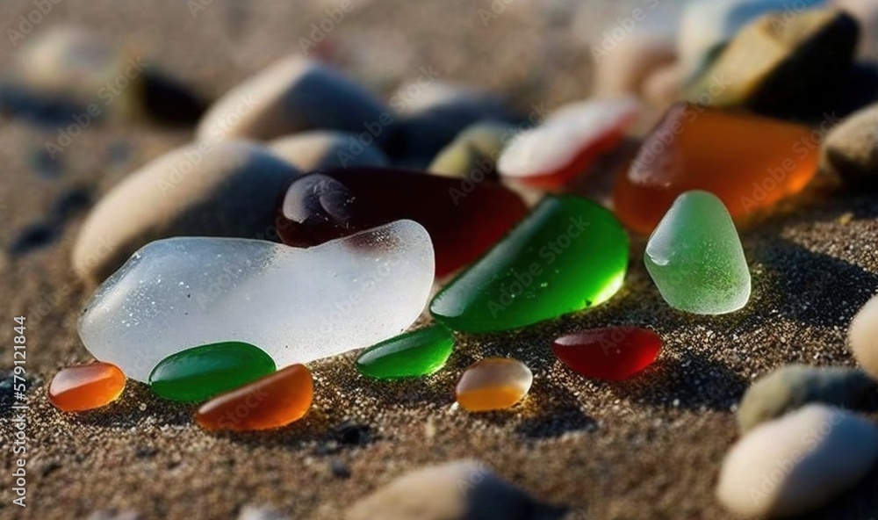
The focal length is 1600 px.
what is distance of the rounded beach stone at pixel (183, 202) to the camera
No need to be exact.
245 millimeters.

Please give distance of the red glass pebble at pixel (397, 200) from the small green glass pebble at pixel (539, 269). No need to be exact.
25 millimeters.

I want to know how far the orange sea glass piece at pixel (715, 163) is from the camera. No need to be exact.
240 millimeters.

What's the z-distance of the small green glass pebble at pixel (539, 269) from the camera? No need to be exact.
225 millimeters.

